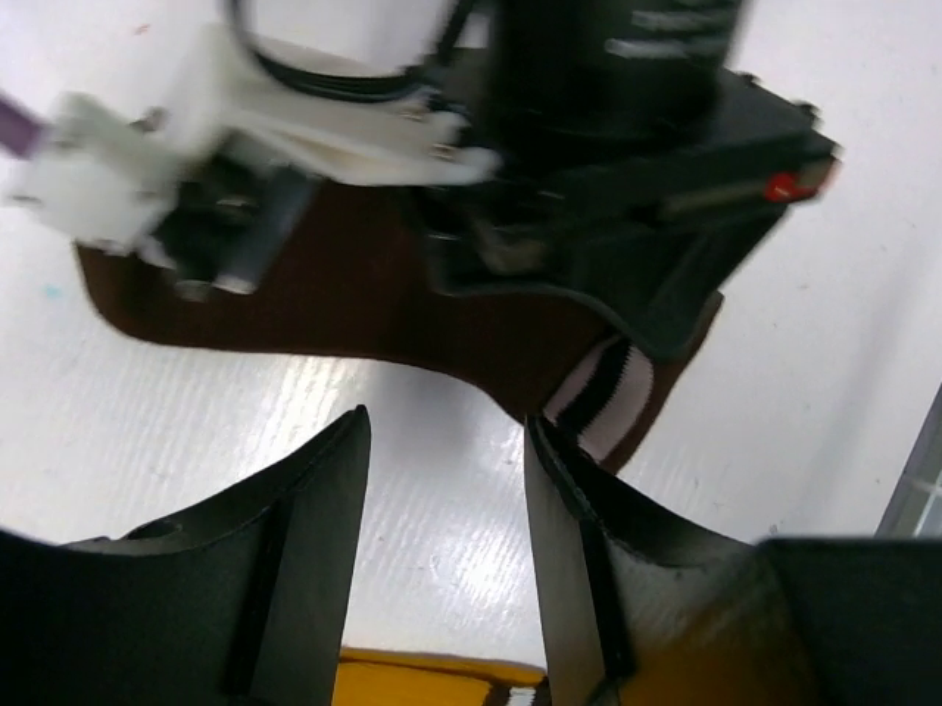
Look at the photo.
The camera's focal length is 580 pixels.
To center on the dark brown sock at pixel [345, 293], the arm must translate left.
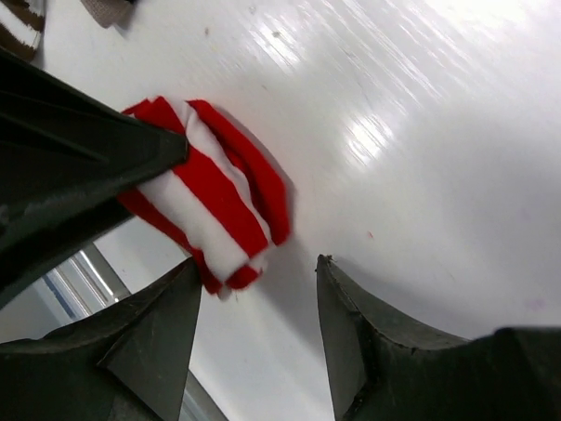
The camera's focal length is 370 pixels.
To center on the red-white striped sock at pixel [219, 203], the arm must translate left.
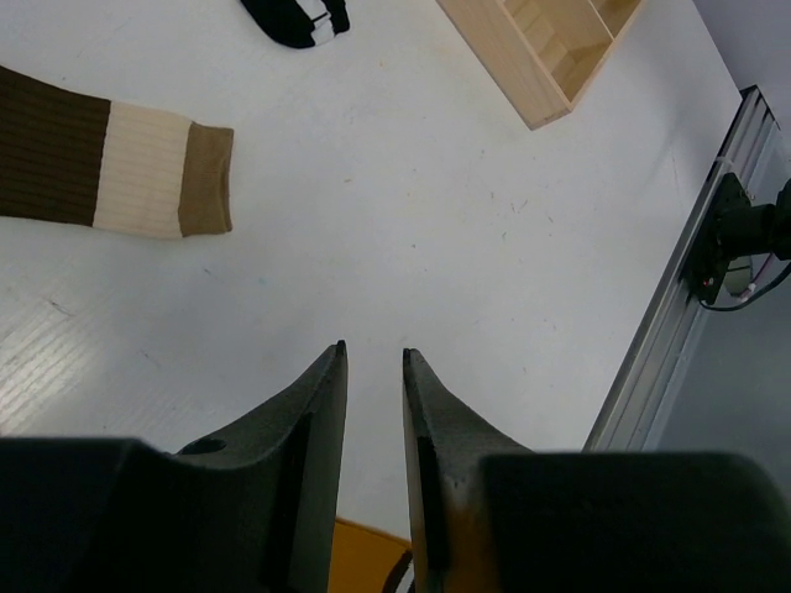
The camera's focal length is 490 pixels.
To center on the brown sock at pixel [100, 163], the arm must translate left.
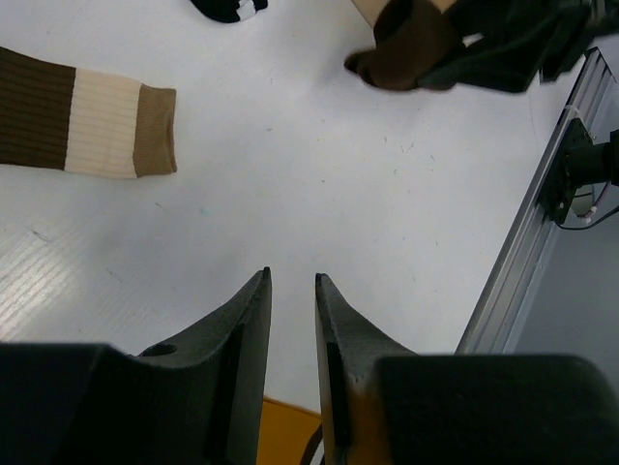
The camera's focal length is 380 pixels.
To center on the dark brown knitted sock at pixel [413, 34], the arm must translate right.
